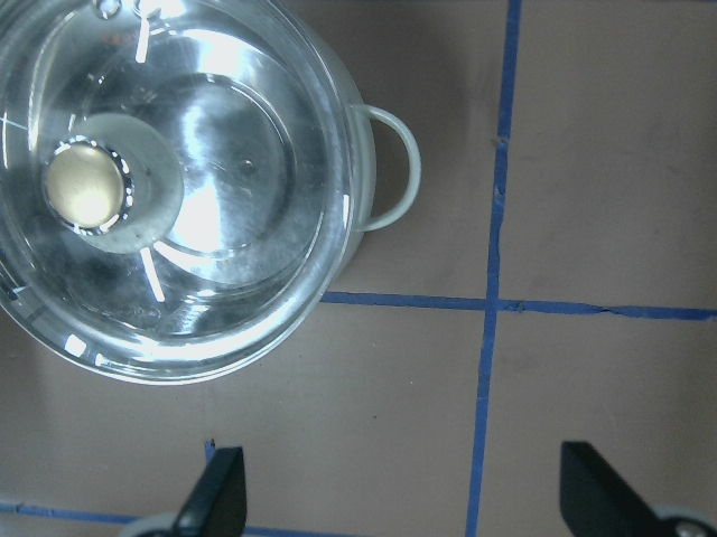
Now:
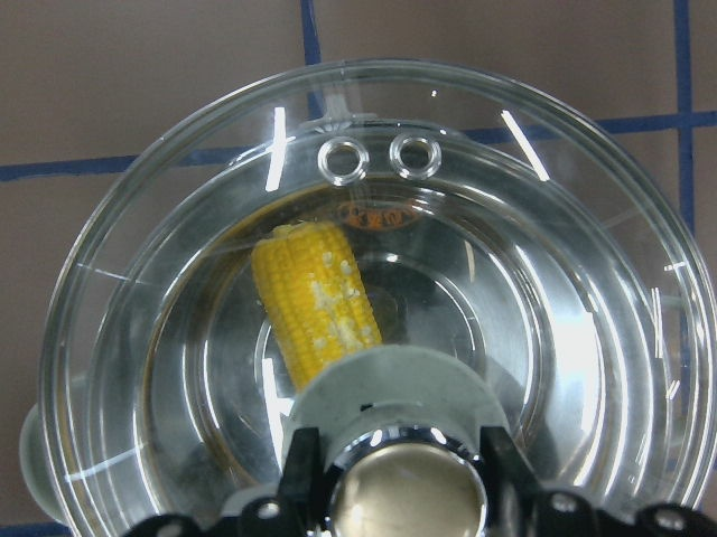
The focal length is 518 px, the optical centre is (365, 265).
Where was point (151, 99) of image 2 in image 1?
out of view
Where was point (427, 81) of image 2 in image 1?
out of view
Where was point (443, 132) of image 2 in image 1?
out of view
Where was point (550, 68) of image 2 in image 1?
out of view
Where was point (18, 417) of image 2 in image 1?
out of view
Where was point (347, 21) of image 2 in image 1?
out of view
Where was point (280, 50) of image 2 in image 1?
out of view
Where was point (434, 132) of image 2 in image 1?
out of view
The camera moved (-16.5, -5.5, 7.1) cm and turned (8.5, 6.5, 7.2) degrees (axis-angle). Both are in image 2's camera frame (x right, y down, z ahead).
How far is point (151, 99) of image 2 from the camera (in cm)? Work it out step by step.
In image 1: out of view, so can't triangulate
Estimated depth ≈ 31.8 cm
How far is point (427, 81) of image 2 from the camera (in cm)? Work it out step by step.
In image 1: out of view, so can't triangulate
Estimated depth ≈ 19.0 cm
